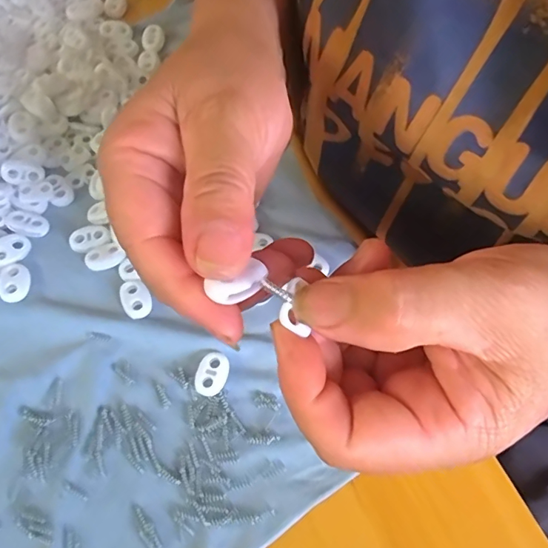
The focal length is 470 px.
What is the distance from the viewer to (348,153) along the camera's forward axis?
24.3 cm

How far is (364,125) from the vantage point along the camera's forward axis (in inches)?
8.32

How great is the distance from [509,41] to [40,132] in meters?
0.26

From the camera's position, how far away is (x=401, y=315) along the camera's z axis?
0.422 feet

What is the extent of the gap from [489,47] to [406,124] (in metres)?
0.04

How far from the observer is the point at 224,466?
0.22m

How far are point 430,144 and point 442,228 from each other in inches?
2.08

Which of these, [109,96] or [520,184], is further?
[109,96]

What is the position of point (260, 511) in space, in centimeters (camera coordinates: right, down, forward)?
(-0.6, 10.9, 21.5)

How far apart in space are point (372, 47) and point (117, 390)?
0.20 metres

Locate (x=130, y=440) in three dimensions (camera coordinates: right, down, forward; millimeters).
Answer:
(-69, 80, 225)

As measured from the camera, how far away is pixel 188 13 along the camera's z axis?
1.149 ft

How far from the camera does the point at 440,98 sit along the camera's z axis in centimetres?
19.1

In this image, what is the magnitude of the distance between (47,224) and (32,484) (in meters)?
0.14

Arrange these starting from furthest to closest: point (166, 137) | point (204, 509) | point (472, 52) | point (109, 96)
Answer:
point (109, 96) > point (204, 509) > point (472, 52) > point (166, 137)

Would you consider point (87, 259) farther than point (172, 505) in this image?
Yes

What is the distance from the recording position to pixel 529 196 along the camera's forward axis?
0.624 ft

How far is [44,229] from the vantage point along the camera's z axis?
26.5 cm

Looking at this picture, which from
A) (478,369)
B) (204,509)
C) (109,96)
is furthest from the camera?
(109,96)

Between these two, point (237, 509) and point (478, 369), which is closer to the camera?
point (478, 369)

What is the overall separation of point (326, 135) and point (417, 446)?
0.17 m

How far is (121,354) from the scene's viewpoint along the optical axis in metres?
0.24

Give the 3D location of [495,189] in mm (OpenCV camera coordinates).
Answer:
(91, -35, 193)
